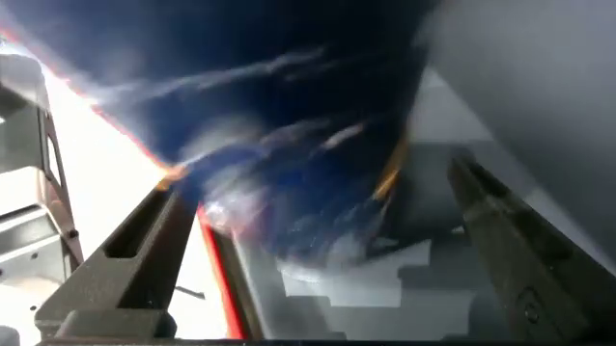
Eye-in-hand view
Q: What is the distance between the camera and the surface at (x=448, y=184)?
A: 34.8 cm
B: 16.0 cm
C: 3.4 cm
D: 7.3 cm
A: B
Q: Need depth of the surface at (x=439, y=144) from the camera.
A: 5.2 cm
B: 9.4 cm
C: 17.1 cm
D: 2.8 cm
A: C
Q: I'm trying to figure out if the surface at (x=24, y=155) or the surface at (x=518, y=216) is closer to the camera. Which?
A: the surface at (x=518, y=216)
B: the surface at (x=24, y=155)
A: A
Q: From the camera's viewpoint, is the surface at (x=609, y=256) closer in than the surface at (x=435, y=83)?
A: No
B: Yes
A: B
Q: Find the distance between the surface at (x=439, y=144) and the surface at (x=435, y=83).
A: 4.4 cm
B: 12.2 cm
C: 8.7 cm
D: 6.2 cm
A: A
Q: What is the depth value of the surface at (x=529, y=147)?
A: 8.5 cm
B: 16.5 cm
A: B
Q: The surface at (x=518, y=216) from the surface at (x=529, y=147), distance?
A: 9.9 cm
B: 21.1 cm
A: A
